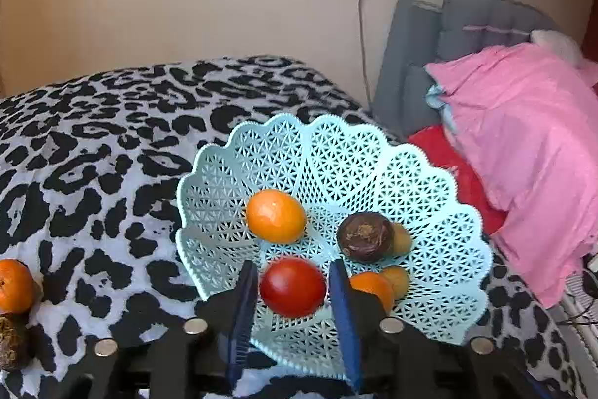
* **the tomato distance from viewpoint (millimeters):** 111
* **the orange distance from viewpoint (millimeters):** 207
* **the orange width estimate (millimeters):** 43
